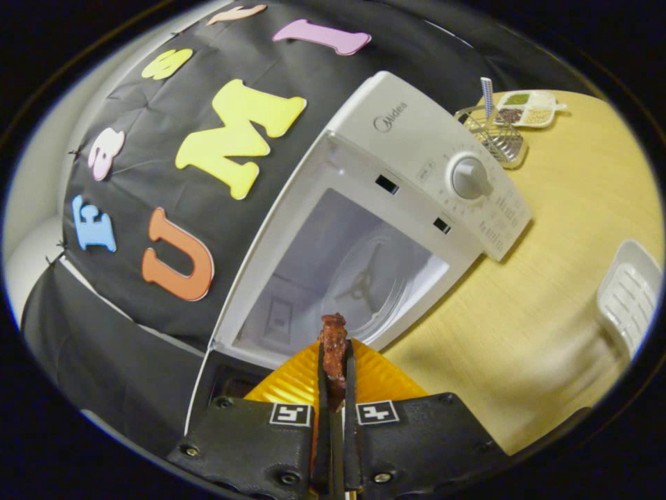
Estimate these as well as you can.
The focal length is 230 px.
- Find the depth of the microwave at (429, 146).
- approximately 0.142 m
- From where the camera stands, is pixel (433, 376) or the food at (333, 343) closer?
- the food at (333, 343)
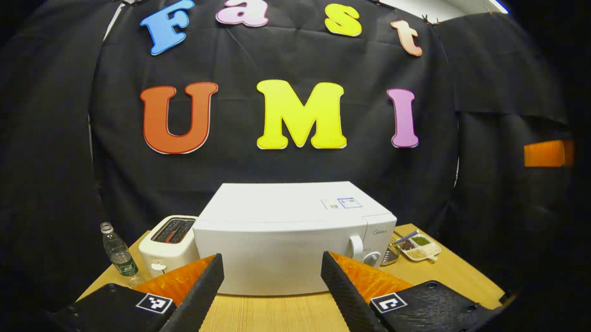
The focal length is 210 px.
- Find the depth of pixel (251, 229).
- approximately 0.318 m
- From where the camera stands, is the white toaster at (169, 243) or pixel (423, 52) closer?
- the white toaster at (169, 243)
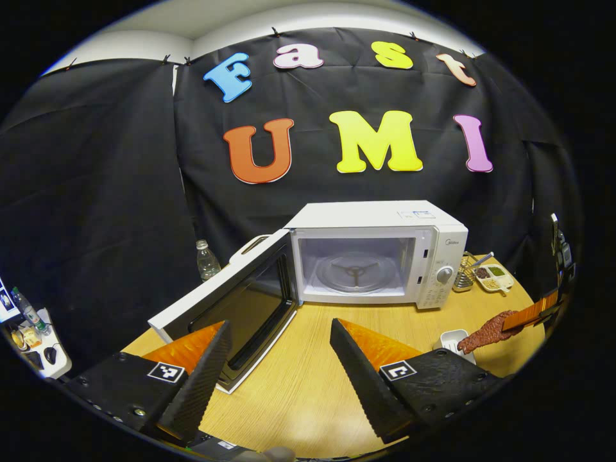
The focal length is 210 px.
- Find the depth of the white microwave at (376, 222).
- approximately 0.418 m
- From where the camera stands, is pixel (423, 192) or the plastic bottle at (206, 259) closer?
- the plastic bottle at (206, 259)
